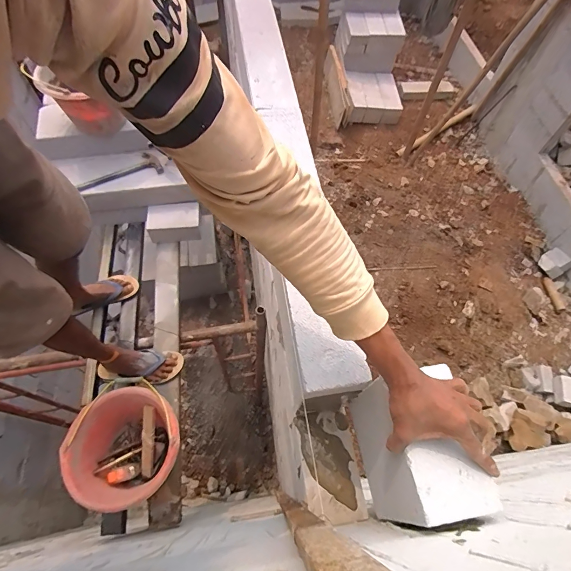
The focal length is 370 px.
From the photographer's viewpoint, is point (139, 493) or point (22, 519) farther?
point (22, 519)

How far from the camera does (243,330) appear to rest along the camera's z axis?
1461 mm

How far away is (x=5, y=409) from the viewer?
1.84 metres

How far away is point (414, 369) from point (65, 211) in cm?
78.1

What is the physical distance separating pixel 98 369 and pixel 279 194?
1.19 metres

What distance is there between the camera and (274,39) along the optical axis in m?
0.97

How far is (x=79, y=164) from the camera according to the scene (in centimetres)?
148.3

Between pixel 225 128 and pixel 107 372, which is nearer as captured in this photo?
pixel 225 128

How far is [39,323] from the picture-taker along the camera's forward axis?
2.540 ft

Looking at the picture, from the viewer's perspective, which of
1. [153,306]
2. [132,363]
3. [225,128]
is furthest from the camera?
[153,306]

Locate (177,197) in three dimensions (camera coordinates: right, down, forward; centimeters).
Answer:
(-45.3, -37.0, 153.7)

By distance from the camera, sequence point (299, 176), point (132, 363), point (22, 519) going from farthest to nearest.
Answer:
1. point (22, 519)
2. point (132, 363)
3. point (299, 176)

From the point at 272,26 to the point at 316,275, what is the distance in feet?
2.97

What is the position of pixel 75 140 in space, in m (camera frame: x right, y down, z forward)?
(-0.850, -0.586, 1.483)

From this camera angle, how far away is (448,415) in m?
0.43

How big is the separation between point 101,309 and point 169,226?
424mm

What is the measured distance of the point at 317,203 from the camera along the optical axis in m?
0.36

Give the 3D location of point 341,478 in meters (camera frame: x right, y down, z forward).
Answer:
(0.099, 0.342, 0.648)

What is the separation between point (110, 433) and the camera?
45.68 inches

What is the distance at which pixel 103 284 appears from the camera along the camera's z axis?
4.565 ft

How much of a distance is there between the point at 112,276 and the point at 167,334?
1.020 feet

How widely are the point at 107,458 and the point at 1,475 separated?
130.5 centimetres

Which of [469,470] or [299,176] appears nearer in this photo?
[299,176]
